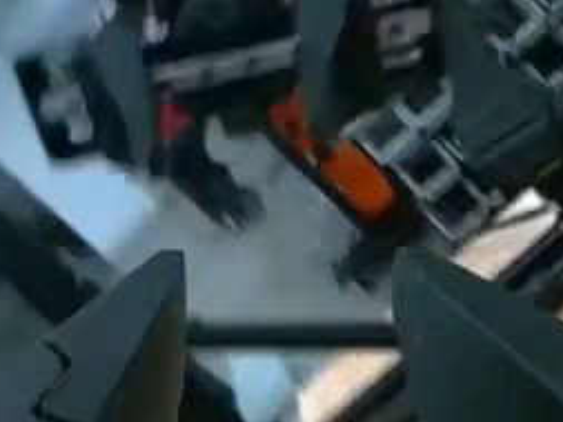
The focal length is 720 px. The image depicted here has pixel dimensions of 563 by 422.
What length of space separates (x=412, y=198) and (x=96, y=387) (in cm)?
242.0

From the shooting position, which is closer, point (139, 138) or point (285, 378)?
point (139, 138)

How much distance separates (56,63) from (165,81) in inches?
1.94

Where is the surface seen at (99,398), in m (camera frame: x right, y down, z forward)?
(-0.016, 0.016, 0.062)

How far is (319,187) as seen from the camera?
8.903 ft

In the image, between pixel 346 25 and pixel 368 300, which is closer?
pixel 346 25

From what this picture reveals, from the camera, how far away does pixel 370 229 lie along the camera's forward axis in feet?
8.896

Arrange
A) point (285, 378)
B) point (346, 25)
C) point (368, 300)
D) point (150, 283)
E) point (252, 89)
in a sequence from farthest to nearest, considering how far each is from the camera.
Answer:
point (368, 300)
point (285, 378)
point (252, 89)
point (346, 25)
point (150, 283)

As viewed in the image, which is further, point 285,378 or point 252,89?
point 285,378

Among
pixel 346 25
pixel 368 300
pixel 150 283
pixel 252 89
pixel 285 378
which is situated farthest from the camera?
pixel 368 300

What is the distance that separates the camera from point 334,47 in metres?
0.280

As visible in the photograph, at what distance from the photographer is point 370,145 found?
230.6cm

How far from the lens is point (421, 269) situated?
0.319 ft

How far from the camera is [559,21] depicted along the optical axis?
213.1 cm

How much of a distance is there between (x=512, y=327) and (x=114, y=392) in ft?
0.139

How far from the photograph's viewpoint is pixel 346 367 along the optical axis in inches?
30.73

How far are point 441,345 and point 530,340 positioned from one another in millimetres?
15

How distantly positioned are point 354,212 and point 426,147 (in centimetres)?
47.4

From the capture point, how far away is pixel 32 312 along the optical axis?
0.572 m

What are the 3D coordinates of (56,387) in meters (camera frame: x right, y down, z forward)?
(-0.020, 0.016, 0.063)

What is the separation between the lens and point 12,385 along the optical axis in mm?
63

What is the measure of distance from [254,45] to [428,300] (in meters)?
0.228

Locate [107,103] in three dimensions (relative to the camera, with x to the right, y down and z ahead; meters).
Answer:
(-0.075, -0.047, 0.302)
